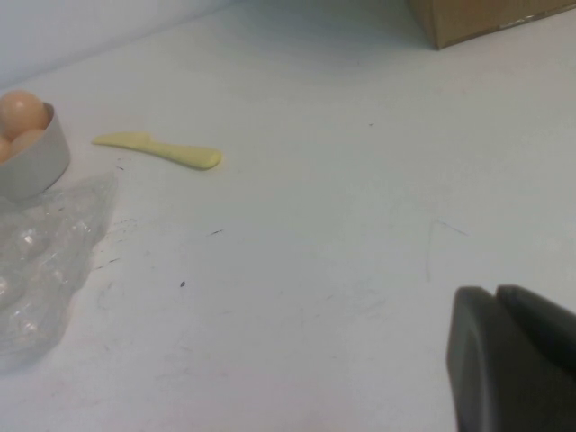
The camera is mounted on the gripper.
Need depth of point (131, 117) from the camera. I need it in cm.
approximately 53.8 cm
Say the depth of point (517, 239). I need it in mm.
approximately 280 mm
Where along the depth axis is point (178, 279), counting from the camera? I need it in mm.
approximately 353 mm
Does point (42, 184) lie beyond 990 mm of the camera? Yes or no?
no
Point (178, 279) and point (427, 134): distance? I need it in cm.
approximately 19.4 cm
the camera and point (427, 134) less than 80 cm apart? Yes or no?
yes
